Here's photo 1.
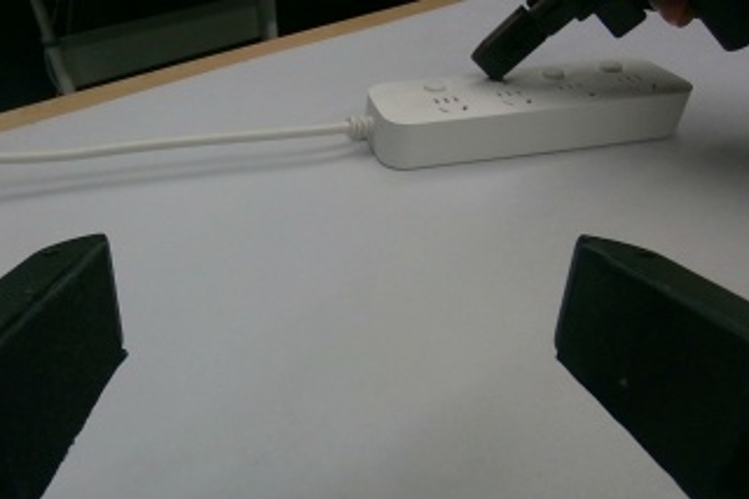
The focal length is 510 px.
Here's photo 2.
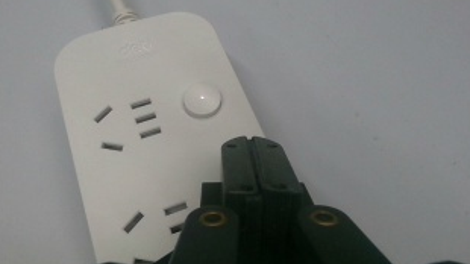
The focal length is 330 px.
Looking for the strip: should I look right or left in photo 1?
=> right
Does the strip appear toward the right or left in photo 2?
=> left
